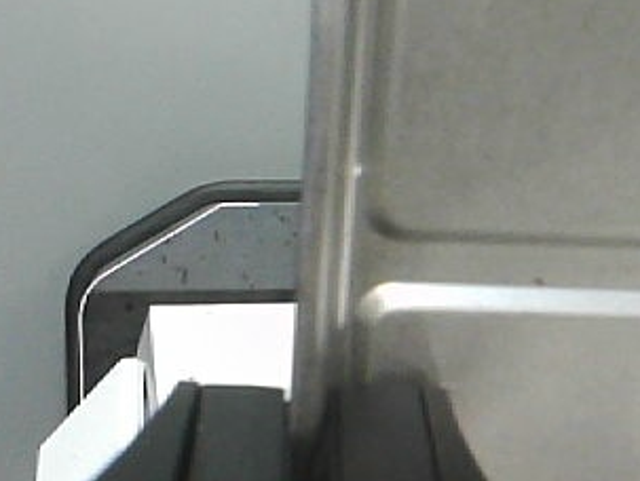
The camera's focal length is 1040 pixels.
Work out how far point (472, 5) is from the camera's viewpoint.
118 millimetres

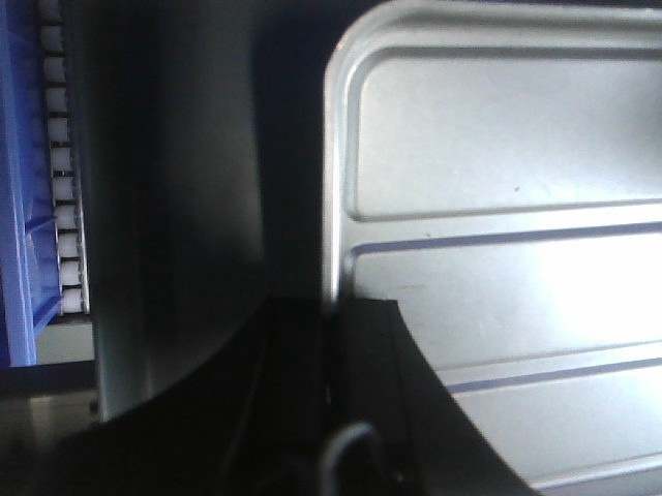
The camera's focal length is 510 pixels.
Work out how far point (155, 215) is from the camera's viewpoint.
124 millimetres

